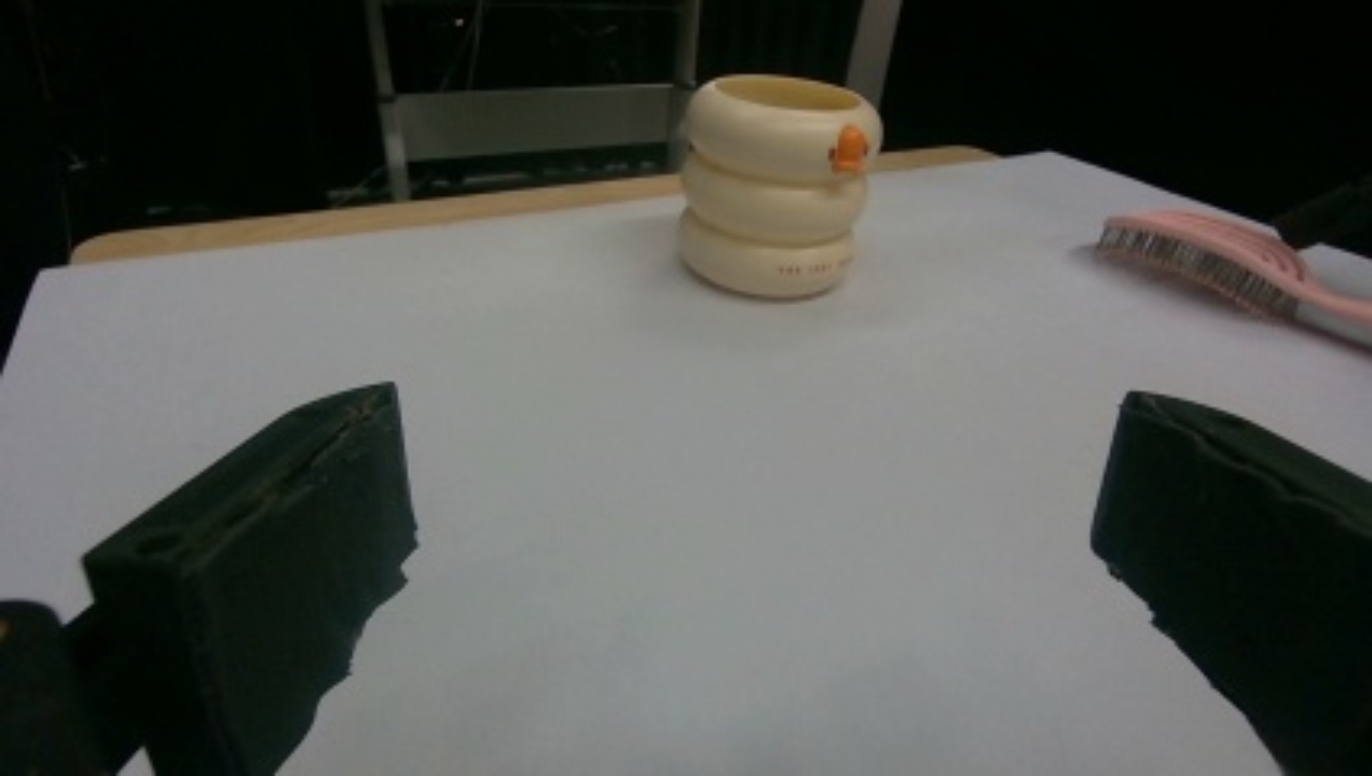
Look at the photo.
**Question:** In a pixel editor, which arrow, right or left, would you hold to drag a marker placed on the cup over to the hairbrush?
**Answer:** right

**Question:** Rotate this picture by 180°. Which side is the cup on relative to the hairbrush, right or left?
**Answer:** right

